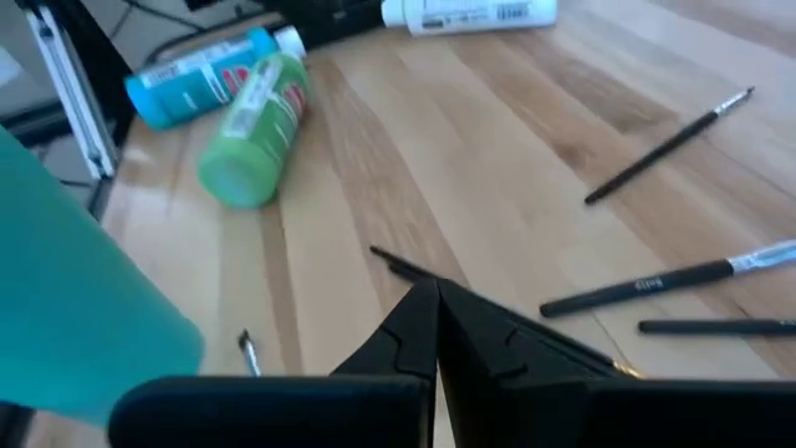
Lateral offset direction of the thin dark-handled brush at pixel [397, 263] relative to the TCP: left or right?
I'd say left.
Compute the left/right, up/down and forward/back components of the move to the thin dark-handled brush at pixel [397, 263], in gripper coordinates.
It's 1.1 cm to the left, 4.1 cm down and 10.3 cm forward in the gripper's frame.
